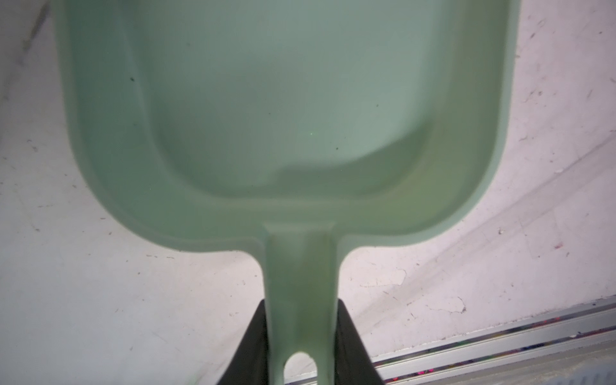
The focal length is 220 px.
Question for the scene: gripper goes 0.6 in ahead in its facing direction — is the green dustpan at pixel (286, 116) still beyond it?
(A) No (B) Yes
(B) Yes
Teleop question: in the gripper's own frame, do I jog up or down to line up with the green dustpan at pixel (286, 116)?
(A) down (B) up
(B) up
